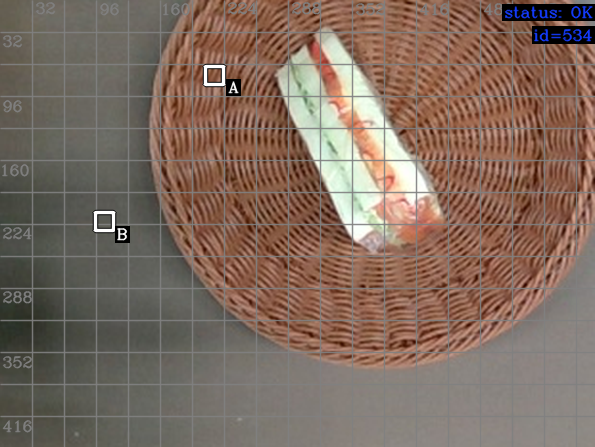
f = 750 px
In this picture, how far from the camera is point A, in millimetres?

about 514 millimeters

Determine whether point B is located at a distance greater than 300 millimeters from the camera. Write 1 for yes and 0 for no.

1

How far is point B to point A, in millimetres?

about 142 millimeters

